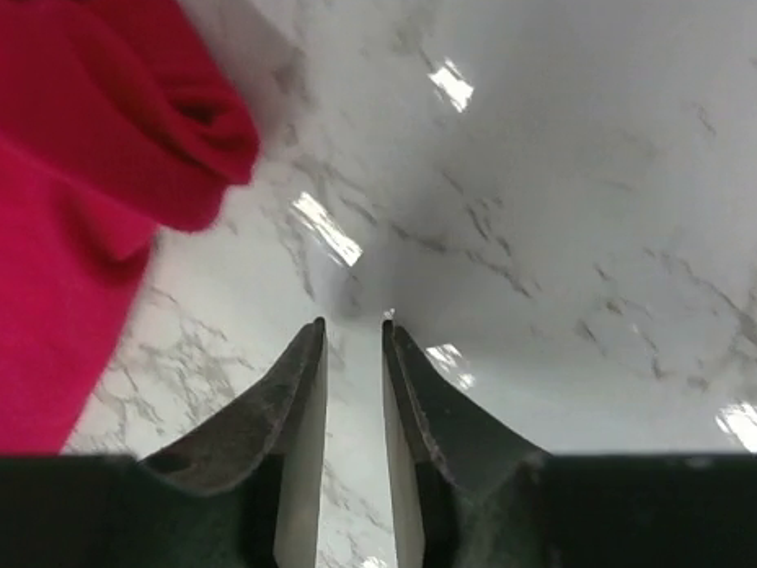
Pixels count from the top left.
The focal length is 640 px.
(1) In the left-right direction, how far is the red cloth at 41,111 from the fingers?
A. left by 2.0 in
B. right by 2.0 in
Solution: A
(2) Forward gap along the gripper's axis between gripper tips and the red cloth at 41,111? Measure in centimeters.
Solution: 0.5 cm
